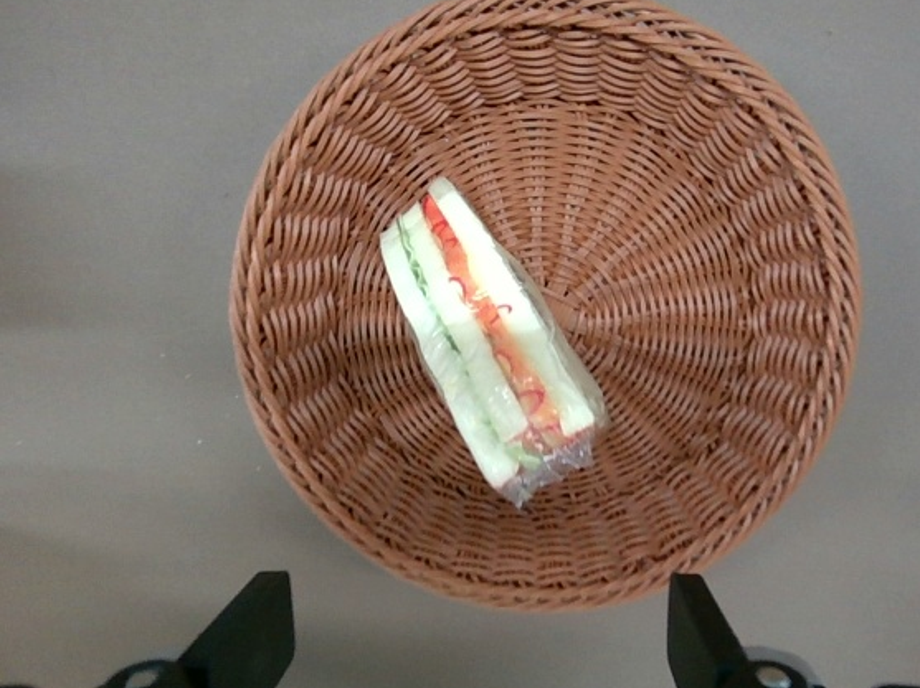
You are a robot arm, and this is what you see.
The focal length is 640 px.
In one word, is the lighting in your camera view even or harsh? Even
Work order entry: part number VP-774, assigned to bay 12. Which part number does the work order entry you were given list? Part number VP-774
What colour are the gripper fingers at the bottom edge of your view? The gripper fingers are black.
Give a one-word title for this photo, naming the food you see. Sandwich
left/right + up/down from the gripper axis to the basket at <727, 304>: 11.6 centimetres right, 6.1 centimetres up
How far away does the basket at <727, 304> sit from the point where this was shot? About 33.9 centimetres
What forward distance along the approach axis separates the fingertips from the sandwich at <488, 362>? About 9.4 centimetres
